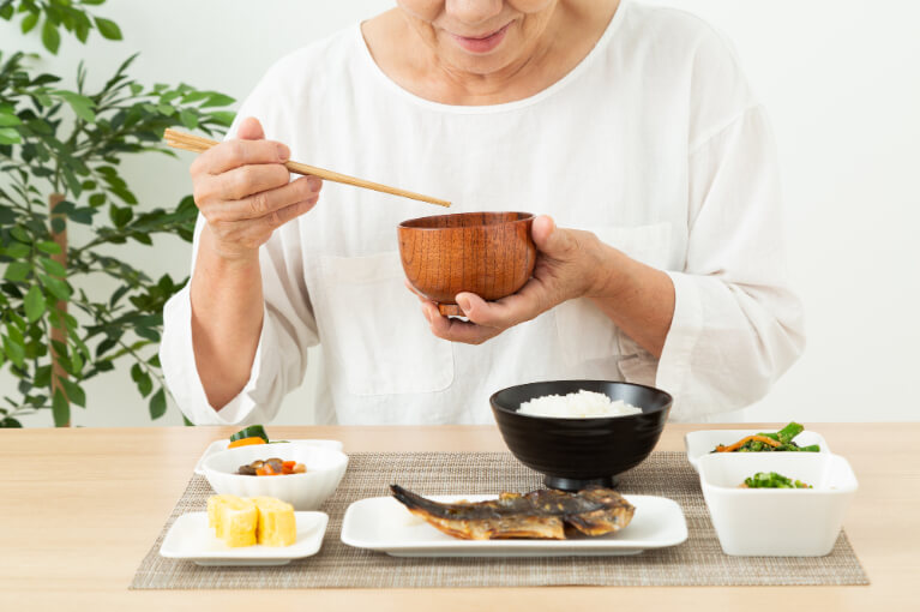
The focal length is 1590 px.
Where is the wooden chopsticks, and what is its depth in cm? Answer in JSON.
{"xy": [300, 167], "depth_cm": 122.7}
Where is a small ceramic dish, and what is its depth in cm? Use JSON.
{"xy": [220, 553], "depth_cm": 98.5}
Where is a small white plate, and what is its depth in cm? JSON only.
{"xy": [431, 541], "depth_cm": 99.4}
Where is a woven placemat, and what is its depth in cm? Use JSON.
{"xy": [497, 573], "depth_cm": 97.7}
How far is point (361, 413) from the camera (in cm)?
150.9
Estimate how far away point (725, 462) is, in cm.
106.1
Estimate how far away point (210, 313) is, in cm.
137.7
